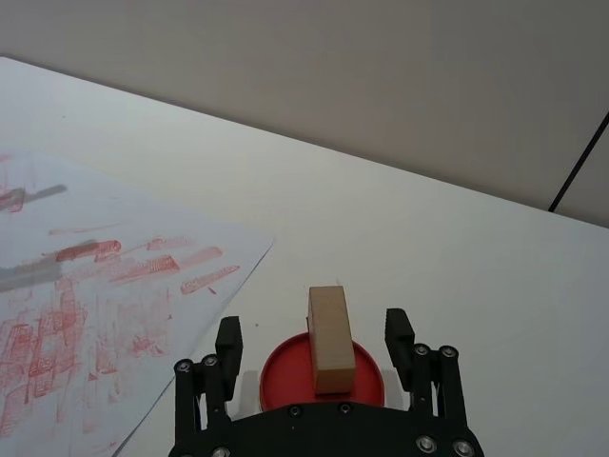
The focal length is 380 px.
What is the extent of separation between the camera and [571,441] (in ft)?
0.640

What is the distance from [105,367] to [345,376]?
5.26 inches

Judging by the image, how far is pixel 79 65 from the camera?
0.501m

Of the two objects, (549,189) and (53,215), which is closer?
(53,215)

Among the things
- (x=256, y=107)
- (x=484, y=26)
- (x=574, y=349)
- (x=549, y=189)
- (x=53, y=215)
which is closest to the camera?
(x=574, y=349)

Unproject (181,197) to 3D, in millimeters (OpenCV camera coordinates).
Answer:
(-105, -27, 327)

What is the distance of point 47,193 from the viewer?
0.317 meters

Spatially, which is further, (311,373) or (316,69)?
(316,69)

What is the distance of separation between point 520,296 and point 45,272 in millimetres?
332

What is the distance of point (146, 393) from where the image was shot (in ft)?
0.646

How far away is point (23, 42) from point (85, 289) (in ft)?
1.572

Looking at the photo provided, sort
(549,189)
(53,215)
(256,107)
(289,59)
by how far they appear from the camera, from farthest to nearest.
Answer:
(256,107)
(289,59)
(549,189)
(53,215)

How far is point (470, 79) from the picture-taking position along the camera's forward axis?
30.2cm

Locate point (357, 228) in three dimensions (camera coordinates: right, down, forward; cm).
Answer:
(4.6, -0.1, 31.2)

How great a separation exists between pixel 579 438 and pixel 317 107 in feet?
1.072

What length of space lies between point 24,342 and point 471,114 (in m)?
0.361

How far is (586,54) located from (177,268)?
32.3cm

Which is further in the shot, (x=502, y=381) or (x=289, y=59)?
(x=289, y=59)

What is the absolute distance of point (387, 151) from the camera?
37.8 cm

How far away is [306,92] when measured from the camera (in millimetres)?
377

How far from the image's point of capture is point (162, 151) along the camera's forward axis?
0.379 meters

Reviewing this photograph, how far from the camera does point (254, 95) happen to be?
408 millimetres

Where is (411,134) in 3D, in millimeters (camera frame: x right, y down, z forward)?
(104, -89, 355)
